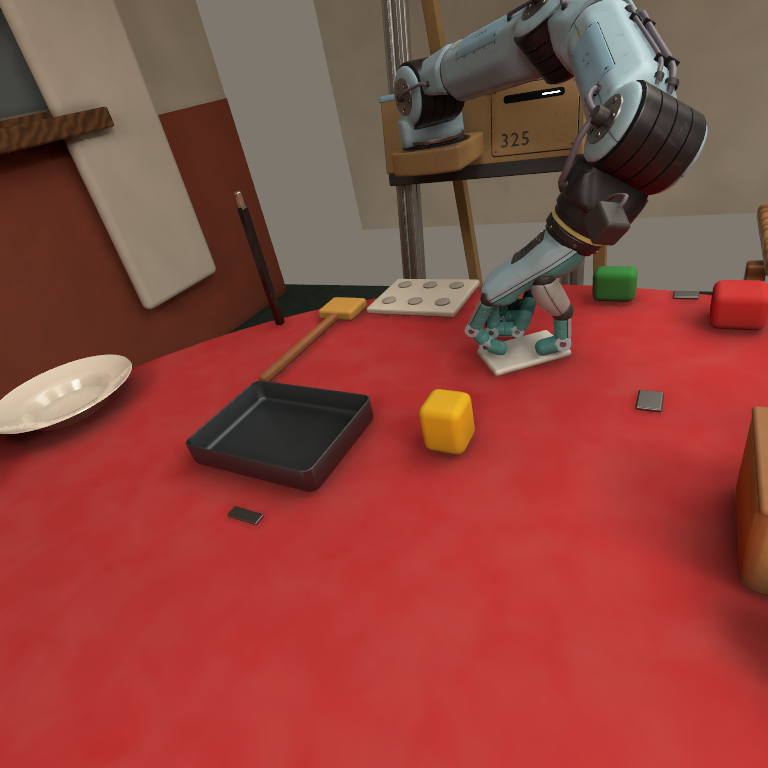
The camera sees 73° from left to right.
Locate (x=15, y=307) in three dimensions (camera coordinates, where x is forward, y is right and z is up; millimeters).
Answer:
(1881, -1330, 276)

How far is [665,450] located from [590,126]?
0.921 feet

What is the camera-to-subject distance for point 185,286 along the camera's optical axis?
7.842ft

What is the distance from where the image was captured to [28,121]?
1.804m

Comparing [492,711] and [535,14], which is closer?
[492,711]

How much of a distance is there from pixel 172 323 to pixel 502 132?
1.853 metres

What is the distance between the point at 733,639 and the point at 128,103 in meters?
2.479

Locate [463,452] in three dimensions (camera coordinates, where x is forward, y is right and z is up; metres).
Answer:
(0.477, 0.073, -0.063)

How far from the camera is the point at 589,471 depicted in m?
0.428

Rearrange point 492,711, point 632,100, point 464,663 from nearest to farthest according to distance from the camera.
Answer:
point 492,711
point 464,663
point 632,100

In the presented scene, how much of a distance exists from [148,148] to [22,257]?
67.2 centimetres

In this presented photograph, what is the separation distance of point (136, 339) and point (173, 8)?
147.5 centimetres

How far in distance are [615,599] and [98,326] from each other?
2.290 m

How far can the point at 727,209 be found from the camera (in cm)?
284.0

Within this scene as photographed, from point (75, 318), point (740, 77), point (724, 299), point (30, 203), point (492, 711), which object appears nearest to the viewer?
point (492, 711)

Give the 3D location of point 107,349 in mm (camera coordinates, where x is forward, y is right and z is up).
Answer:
(2203, -1169, 146)

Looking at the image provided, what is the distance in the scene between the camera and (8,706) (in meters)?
0.351

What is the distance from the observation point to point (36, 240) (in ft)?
6.294

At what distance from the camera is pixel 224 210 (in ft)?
8.775

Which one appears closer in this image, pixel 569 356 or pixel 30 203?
pixel 569 356

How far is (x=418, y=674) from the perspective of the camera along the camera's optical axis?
0.317 metres

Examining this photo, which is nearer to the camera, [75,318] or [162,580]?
[162,580]

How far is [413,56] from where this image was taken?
3135 millimetres
